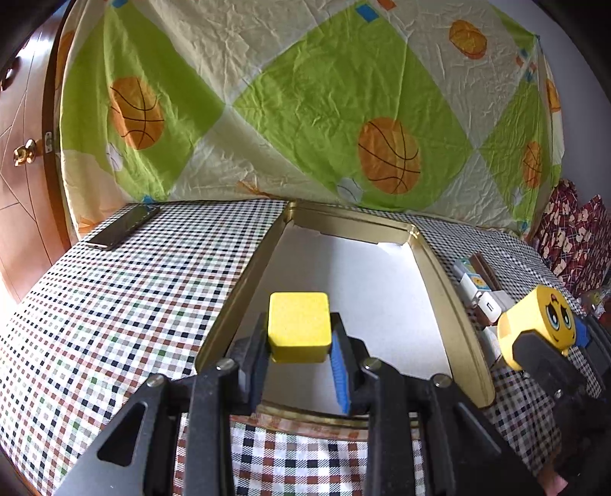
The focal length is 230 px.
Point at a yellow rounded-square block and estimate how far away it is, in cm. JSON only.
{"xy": [298, 317], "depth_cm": 10.5}
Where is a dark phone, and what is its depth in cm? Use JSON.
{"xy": [113, 235], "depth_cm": 29.5}
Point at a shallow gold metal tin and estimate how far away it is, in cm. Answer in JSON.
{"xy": [334, 221], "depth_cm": 34.3}
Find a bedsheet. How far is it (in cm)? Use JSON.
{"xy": [107, 319], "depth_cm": 17.2}
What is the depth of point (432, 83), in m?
0.31
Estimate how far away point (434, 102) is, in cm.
33.4
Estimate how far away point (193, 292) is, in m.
0.23
